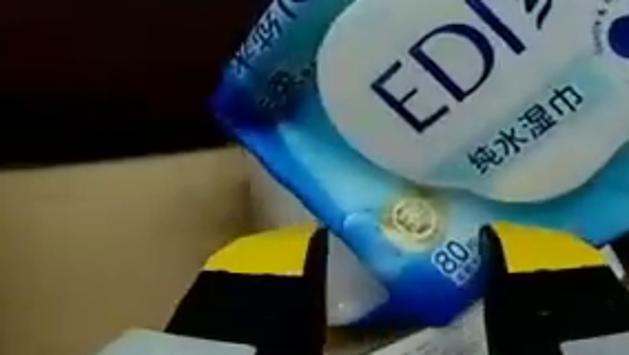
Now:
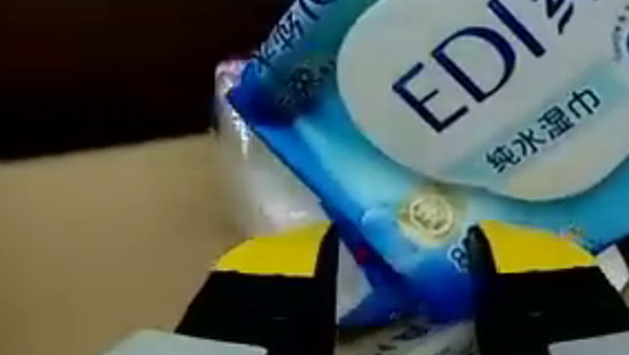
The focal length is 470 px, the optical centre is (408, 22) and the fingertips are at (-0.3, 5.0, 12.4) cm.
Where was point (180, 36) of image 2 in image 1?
[199, 57]
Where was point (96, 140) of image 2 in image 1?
[129, 150]
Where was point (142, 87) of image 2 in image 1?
[171, 103]
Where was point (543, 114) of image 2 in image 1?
[525, 113]
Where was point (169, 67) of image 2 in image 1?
[189, 85]
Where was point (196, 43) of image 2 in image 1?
[211, 62]
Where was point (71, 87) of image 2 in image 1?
[106, 100]
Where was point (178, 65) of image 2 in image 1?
[197, 83]
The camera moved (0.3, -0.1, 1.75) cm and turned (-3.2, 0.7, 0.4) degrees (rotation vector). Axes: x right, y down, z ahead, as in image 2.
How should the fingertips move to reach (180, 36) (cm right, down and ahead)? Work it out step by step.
Match in image 1: (199, 57)
Lens distortion: too large to triangulate
Depth by eye ≈ 14.9 cm
Right of the camera ≈ -7.9 cm
Down from the camera ≈ 0.5 cm
From the fingertips = (right, down, depth) − fingertips = (-7.9, 0.5, 14.9) − (-0.3, 5.0, 12.4) = (-7.6, -4.5, 2.5) cm
Would the fingertips close on that exact spot? no
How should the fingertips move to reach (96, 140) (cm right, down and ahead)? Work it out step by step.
Match in image 1: (129, 150)
Lens distortion: too large to triangulate
Depth by eye ≈ 14.5 cm
Right of the camera ≈ -11.8 cm
Down from the camera ≈ 4.5 cm
From the fingertips = (right, down, depth) − fingertips = (-11.8, 4.5, 14.5) − (-0.3, 5.0, 12.4) = (-11.5, -0.5, 2.1) cm
Would the fingertips close on that exact spot? no
